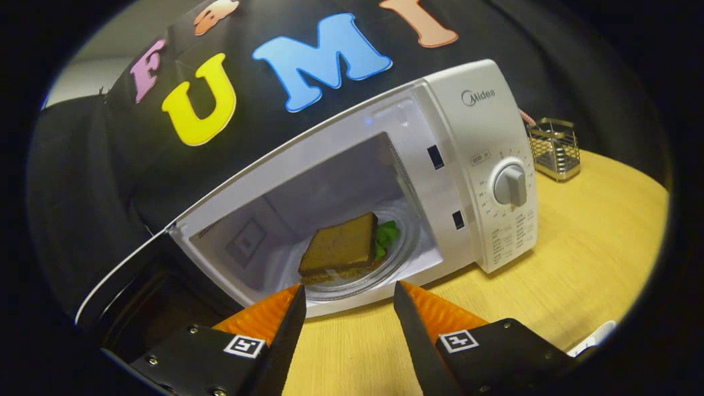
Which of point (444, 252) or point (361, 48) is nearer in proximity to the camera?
point (444, 252)

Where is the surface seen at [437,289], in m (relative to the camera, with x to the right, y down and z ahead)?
(0.109, 0.133, 0.245)

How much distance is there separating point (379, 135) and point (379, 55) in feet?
1.664

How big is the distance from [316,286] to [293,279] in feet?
0.249

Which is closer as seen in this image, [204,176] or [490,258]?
[490,258]

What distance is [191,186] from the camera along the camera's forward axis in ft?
2.125

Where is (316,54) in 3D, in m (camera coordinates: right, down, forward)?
(-0.098, -0.467, 0.496)

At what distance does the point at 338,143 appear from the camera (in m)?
0.177

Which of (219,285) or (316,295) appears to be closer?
(219,285)

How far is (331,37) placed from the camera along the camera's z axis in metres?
0.472

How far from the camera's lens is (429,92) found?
0.140 m

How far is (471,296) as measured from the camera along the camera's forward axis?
8.08 inches

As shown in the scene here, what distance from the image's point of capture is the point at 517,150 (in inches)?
5.86

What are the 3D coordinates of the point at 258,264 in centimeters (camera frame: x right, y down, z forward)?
(-15.4, 12.5, 32.6)

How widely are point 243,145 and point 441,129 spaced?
2.002 ft

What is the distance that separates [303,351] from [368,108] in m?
0.349

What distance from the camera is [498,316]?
159mm

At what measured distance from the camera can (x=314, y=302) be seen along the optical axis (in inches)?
10.60

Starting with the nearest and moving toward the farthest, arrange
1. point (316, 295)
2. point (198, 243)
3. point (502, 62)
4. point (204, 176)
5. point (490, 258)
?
1. point (490, 258)
2. point (198, 243)
3. point (316, 295)
4. point (502, 62)
5. point (204, 176)

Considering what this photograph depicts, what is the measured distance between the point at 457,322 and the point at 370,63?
653mm

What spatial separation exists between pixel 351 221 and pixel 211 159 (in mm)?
566

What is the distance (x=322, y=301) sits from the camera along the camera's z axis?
0.266 m

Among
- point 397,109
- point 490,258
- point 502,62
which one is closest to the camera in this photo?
point 397,109
